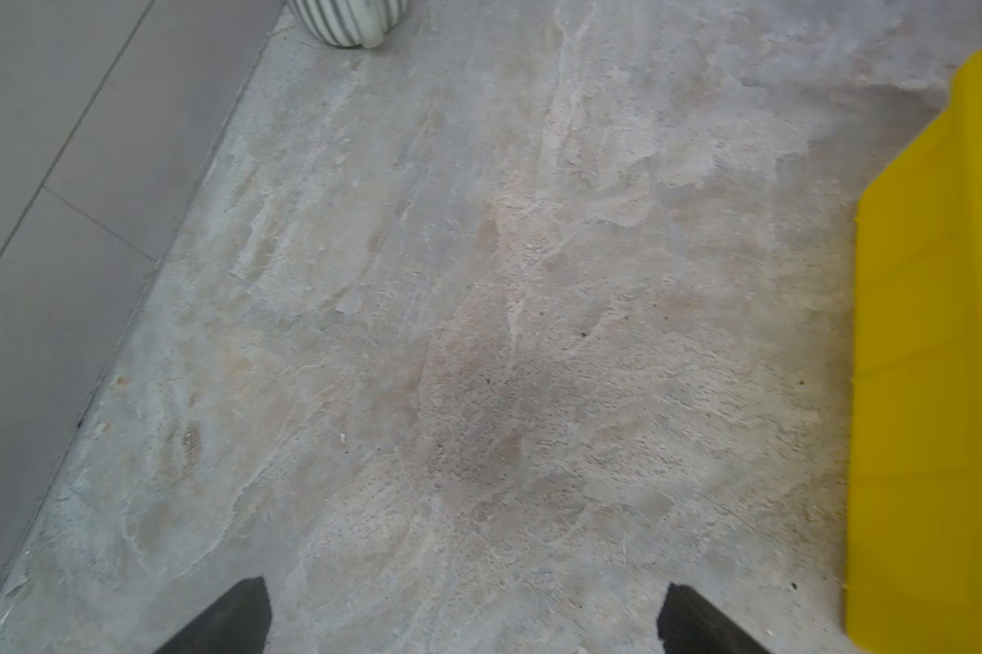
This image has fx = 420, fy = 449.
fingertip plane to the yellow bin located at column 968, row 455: 0.047 m
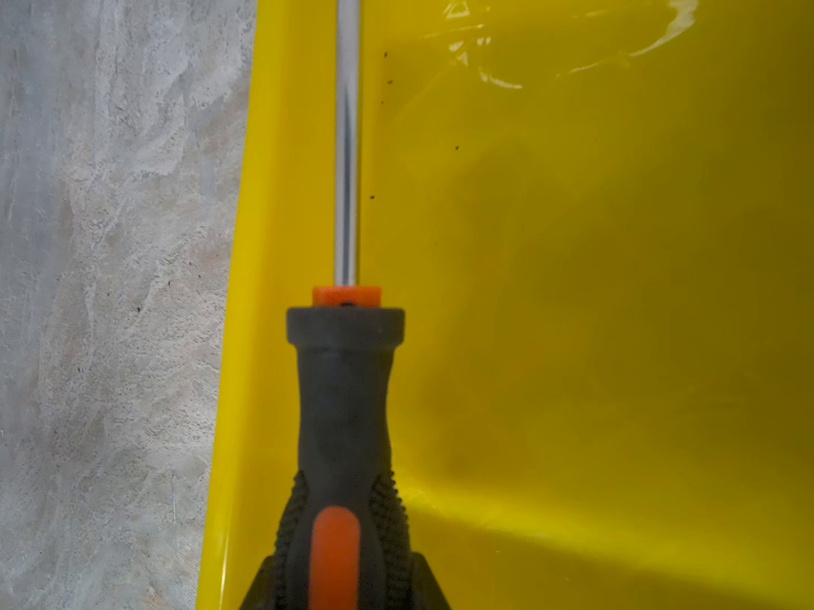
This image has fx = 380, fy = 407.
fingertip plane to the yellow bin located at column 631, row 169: 0.073 m
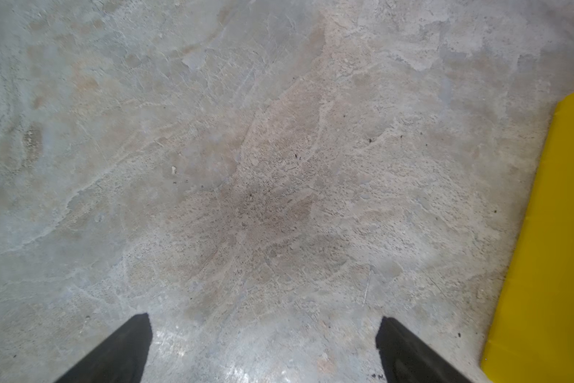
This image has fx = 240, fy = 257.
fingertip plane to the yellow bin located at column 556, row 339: 0.021 m
